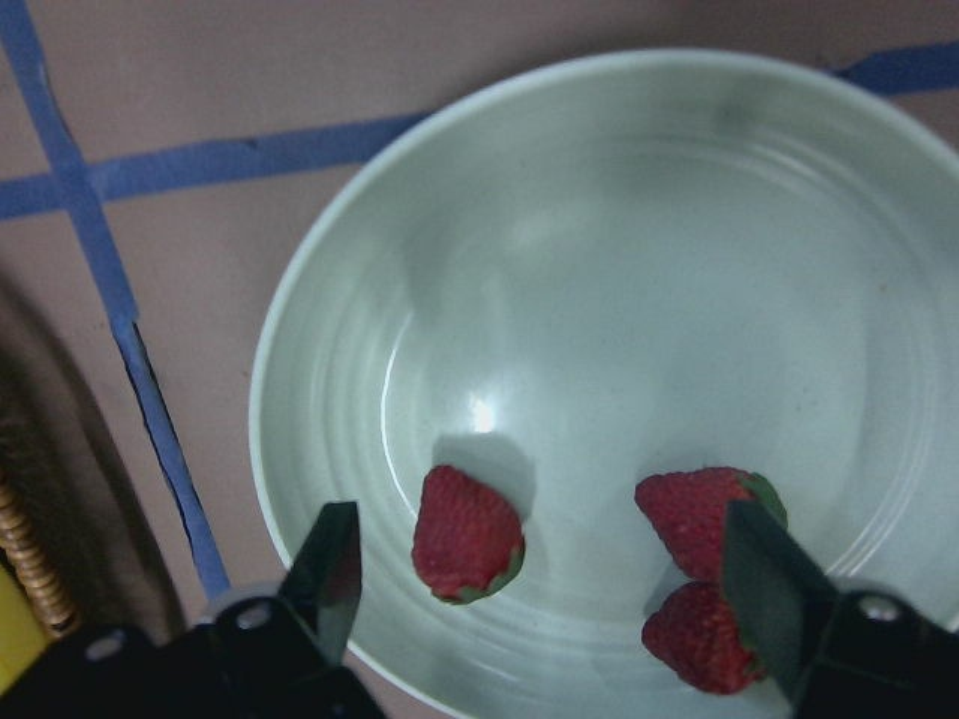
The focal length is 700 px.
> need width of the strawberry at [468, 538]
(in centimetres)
3.2 cm
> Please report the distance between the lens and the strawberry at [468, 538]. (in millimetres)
191 mm
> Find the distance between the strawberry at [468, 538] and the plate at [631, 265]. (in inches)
3.3 in
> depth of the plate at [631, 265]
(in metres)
0.174 m
